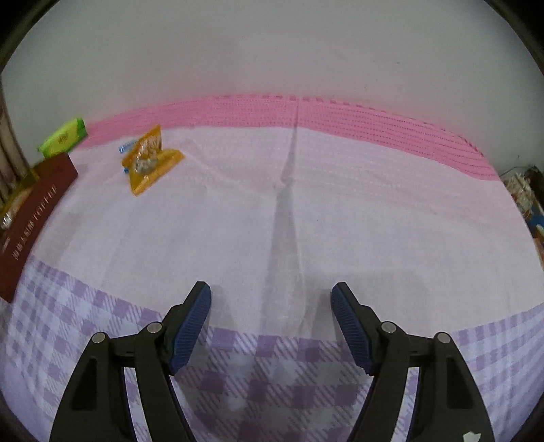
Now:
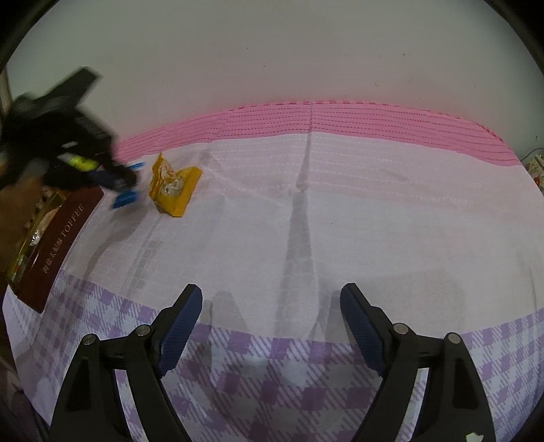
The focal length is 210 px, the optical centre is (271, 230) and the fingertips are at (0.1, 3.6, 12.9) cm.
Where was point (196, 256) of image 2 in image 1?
[175, 248]
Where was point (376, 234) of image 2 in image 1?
[360, 234]
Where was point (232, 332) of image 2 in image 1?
[215, 329]
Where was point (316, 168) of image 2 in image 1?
[301, 163]
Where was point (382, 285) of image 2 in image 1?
[366, 284]
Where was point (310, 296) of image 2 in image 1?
[297, 293]
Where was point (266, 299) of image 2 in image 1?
[250, 294]
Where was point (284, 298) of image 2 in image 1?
[269, 295]
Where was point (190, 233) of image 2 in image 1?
[169, 222]
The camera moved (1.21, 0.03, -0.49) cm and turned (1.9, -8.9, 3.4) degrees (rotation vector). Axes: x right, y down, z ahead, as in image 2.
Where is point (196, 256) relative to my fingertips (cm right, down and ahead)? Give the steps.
Same point in image 1: (175, 248)
Lens distortion: too large to triangulate
Estimated depth ~ 15.3 cm
Right of the camera ~ -5.8 cm
Down from the camera ~ 2.0 cm
Offset = (right, down, depth) - fingertips = (-5.8, 2.0, 15.3) - (0.1, 3.6, 12.9) = (-5.9, -1.6, 2.4) cm
Between the fingers? no
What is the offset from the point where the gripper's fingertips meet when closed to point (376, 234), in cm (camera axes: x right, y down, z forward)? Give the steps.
Same point in image 1: (360, 234)
Lens distortion: too large to triangulate
Estimated depth ~ 13.9 cm
Right of the camera ~ 7.7 cm
Down from the camera ~ 0.3 cm
Offset = (right, down, depth) - fingertips = (7.7, 0.3, 13.9) - (0.1, 3.6, 12.9) = (7.6, -3.3, 1.0) cm
Between the fingers? no
